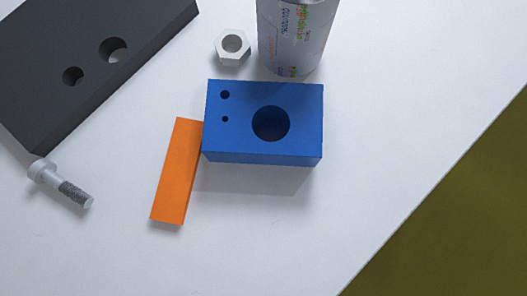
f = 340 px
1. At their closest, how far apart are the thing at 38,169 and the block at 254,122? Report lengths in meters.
0.107
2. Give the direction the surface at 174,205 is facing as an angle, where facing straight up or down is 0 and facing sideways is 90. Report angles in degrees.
0
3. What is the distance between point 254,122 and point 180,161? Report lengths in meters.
0.077
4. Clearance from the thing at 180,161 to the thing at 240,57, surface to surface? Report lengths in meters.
0.065
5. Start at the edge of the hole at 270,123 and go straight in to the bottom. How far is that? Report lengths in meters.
0.039
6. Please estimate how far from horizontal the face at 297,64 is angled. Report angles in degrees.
90
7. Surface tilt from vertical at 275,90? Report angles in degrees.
90
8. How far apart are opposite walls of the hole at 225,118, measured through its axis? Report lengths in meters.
0.006
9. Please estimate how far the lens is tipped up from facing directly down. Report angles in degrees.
13
